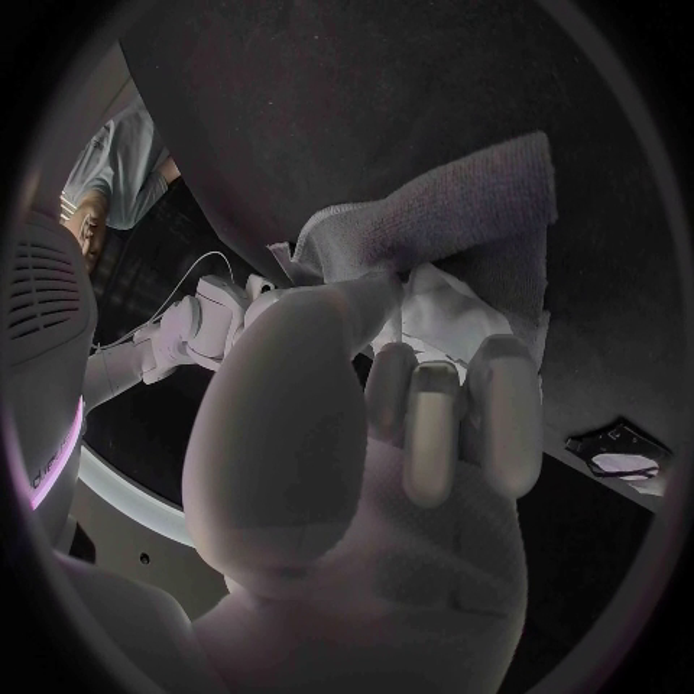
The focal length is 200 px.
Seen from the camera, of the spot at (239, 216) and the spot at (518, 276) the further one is the spot at (239, 216).
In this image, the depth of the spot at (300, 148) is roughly 83 mm.
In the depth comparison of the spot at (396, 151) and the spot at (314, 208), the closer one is the spot at (396, 151).
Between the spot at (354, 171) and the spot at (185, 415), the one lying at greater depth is the spot at (185, 415).
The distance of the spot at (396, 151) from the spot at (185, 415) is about 1362 mm.
